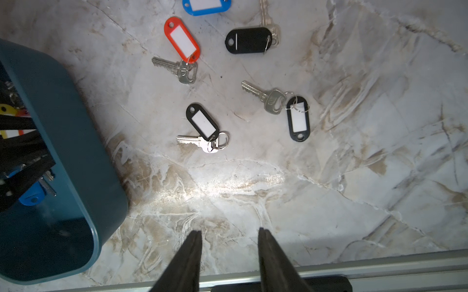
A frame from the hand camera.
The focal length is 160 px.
<question>Say whether the black-tagged key near x=246, y=41 is less than 4.4 inches from the pincer tips. Reply YES or NO.</question>
<answer>NO</answer>
<question>From fingertips to the teal storage box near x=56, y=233, what's the distance?</question>
<answer>~11.9 inches</answer>
<question>If the end effector travels 9 inches straight along where it's pointed, does it stop short of the red-tagged key near x=176, y=31? Reply YES or NO.</question>
<answer>NO</answer>
<question>For alignment with the red-tagged key near x=176, y=31, would you move the gripper left or right?</question>
<answer>Left</answer>
<question>What vertical correction in the tool frame aligns the tool tip with the red-tagged key near x=176, y=31?</question>
<answer>Up 4.4 inches</answer>
